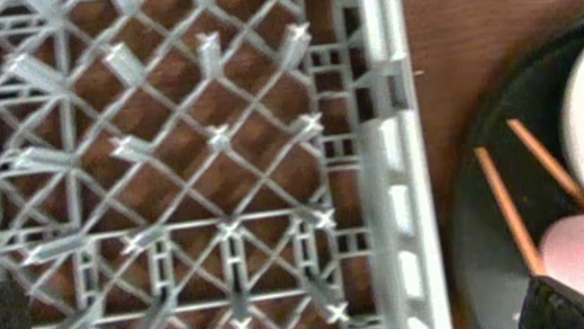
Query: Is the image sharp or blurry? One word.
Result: Blurry
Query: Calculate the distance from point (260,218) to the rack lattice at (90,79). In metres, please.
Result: 0.157m
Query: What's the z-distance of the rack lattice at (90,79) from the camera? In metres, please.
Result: 0.356m
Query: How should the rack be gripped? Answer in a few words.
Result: By its solid outer rim
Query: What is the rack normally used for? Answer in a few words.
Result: Holding dishes to dry
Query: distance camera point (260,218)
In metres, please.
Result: 0.363m
